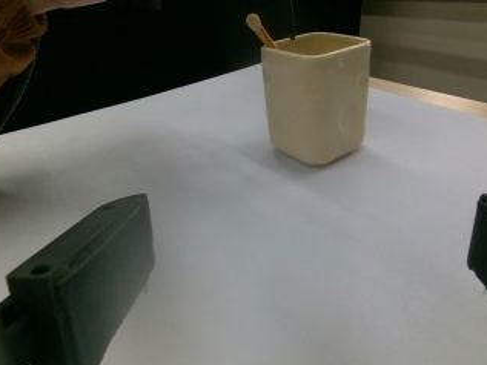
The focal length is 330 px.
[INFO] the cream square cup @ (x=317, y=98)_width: 96 mm
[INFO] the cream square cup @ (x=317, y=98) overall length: 139 mm
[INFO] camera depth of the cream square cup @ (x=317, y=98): 287 mm
